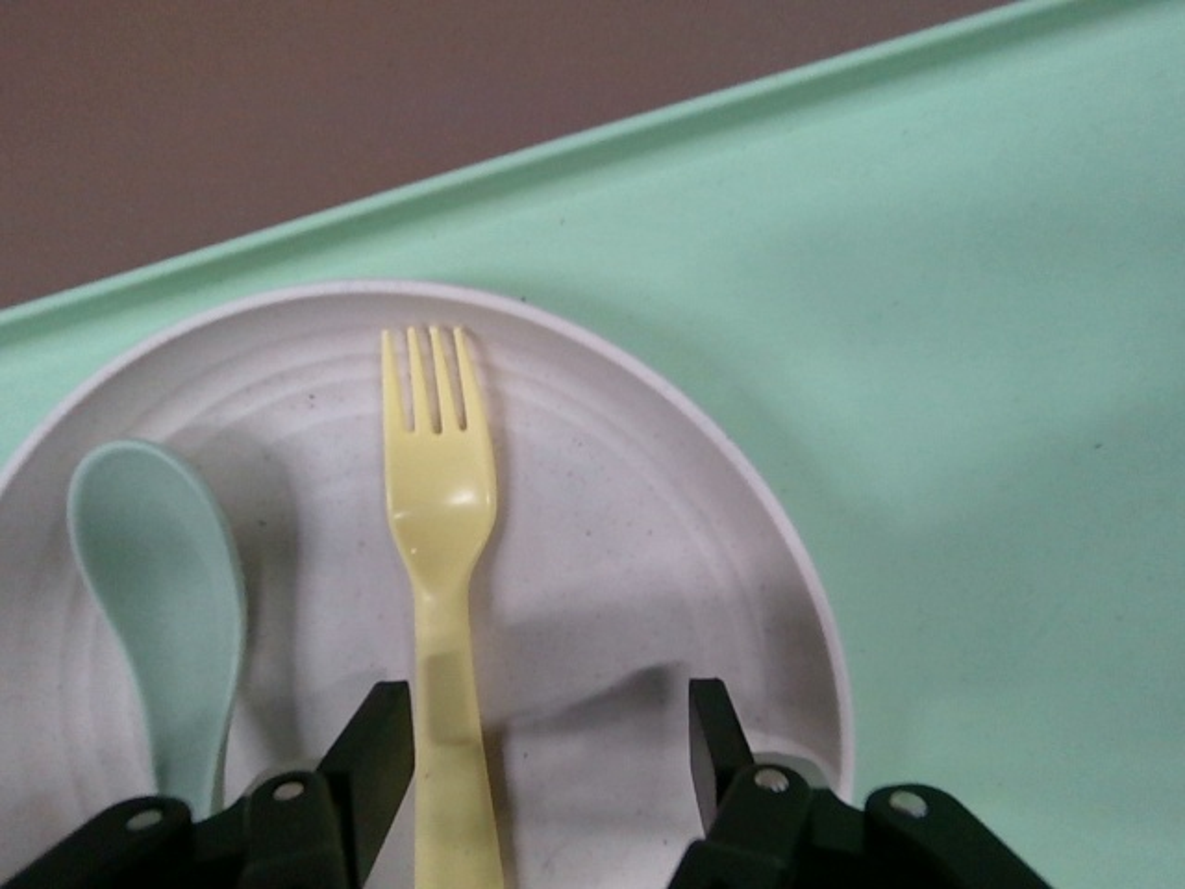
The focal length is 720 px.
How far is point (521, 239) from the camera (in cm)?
17.0
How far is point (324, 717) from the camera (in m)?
0.177
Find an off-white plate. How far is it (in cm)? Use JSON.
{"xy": [643, 569], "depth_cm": 17.2}
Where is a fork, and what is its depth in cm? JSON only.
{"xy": [437, 458], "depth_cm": 16.4}
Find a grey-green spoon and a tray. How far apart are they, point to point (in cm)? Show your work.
Grey-green spoon: pixel (150, 532), depth ≈ 16.6 cm
Tray: pixel (898, 254), depth ≈ 16.5 cm
Difference across the image ≈ 18.6 cm
Depth difference = 16.6 − 16.5 = 0.1 cm
Total distance = √(difference across the image² + depth difference²) = √(18.6² + 0.1²) = 18.6 cm
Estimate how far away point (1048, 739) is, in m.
0.171
